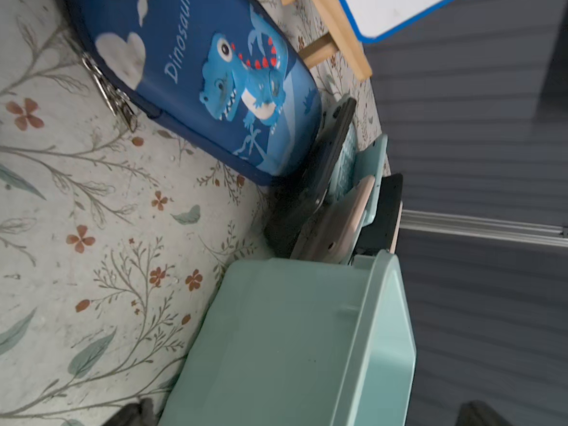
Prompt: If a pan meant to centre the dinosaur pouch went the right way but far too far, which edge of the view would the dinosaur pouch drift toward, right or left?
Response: right

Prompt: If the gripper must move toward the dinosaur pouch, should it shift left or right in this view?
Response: left

